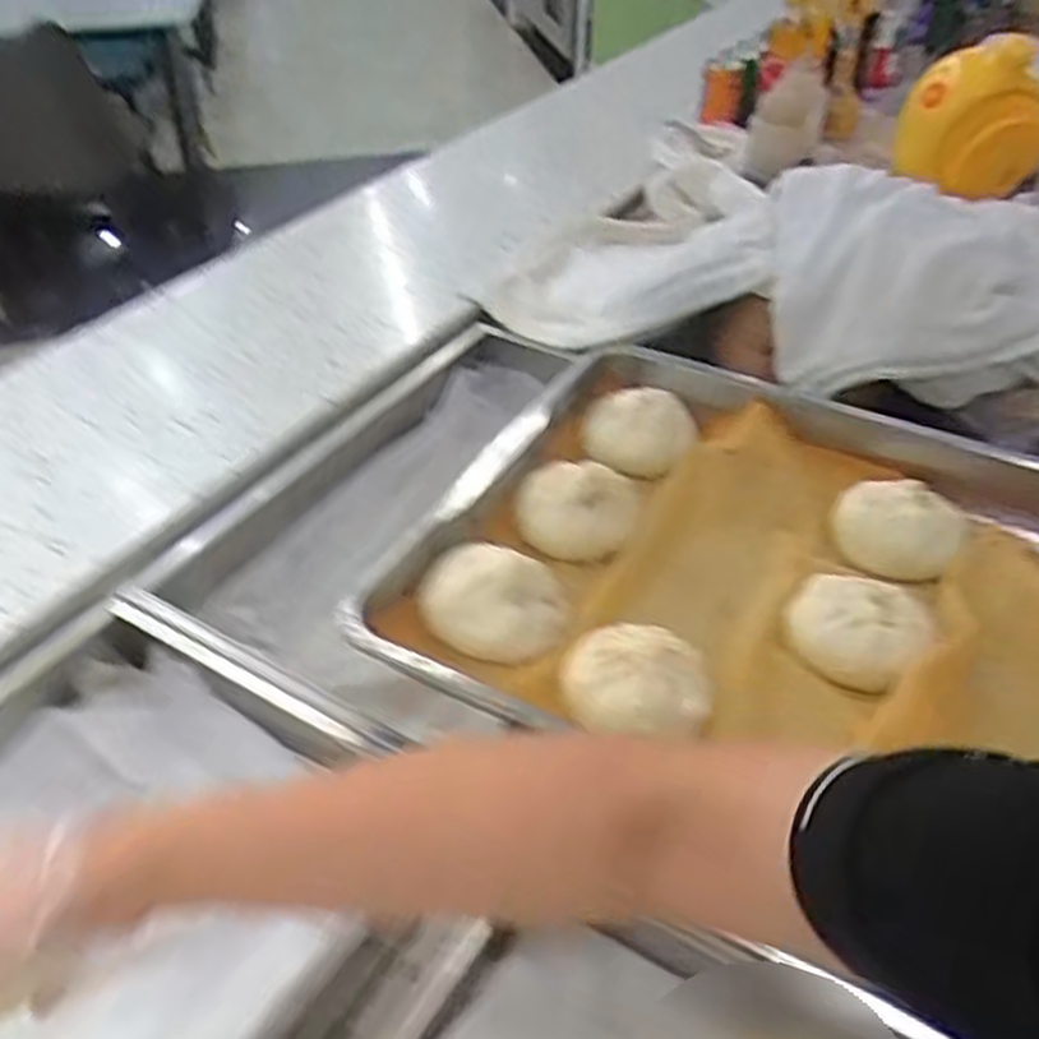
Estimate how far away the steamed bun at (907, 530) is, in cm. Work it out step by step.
Endpoints: (830, 525), (967, 525)
Actual span ≈ 9.9 cm
Span in pixels = 967 − 830 = 137 px
Focal length ≈ 990 px
Distance from the camera = focal length × actual span / span in pixels = 990 × 9.9 / 137 = 71.5 cm
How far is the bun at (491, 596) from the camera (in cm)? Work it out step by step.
Endpoints: (417, 603), (567, 603)
Actual span ≈ 9.8 cm
Span in pixels = 567 − 417 = 150 px
Distance from the camera = focal length × actual span / span in pixels = 990 × 9.8 / 150 = 64.7 cm
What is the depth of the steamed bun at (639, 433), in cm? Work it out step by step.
Endpoints: (581, 433), (697, 433)
Actual span ≈ 9.5 cm
Span in pixels = 697 − 581 = 116 px
Distance from the camera = focal length × actual span / span in pixels = 990 × 9.5 / 116 = 81.1 cm
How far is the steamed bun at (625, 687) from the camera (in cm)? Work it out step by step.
Endpoints: (559, 679), (710, 679)
Actual span ≈ 9.1 cm
Span in pixels = 710 − 559 = 151 px
Distance from the camera = focal length × actual span / span in pixels = 990 × 9.1 / 151 = 59.7 cm
